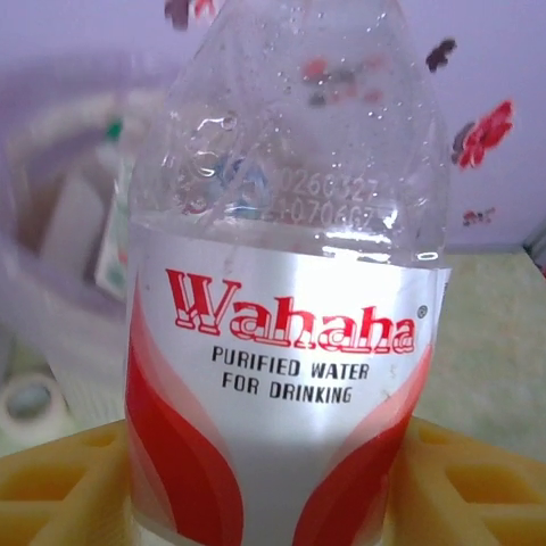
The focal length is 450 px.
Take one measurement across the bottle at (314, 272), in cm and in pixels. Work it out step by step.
Real size ~ 5.0 cm
Endpoints: (129, 269), (439, 275)
Size in the image = sqrt((439 - 129)**2 + (275 - 269)**2) = 310 px
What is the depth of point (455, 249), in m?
0.838
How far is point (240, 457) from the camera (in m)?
0.067
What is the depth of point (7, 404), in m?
0.464
